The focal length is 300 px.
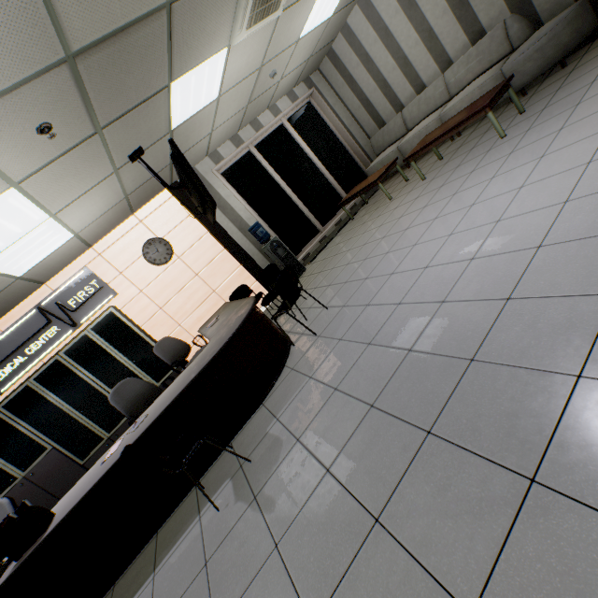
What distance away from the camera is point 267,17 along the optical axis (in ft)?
12.7

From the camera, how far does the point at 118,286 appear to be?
5.85 m

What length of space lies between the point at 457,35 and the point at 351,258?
4623 millimetres

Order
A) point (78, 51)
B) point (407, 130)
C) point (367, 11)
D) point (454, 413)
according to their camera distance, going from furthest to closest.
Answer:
1. point (407, 130)
2. point (367, 11)
3. point (78, 51)
4. point (454, 413)

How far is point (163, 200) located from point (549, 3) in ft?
23.8

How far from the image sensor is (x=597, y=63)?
3727 mm

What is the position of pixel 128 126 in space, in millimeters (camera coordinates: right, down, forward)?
(-2042, -2064, 3580)

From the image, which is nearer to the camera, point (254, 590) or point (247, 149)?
point (254, 590)

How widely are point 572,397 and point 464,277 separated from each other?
129 centimetres

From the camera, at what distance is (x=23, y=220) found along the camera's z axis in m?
3.49

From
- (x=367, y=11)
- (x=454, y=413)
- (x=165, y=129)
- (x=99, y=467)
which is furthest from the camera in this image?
(x=367, y=11)

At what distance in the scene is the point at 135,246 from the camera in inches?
236

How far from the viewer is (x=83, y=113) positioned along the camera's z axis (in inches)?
113

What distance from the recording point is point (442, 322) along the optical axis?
2.18 meters

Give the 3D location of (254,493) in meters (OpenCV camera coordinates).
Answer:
(-0.33, 1.47, 2.25)

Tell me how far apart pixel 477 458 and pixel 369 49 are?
323 inches

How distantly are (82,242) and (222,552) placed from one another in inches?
208

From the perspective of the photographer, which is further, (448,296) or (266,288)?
(266,288)

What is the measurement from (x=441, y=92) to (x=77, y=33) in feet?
21.1

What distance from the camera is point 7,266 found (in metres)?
3.99

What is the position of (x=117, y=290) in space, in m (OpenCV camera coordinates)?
(-3.55, -0.17, 5.84)

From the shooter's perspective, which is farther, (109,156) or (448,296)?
(109,156)

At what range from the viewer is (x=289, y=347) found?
3906 millimetres
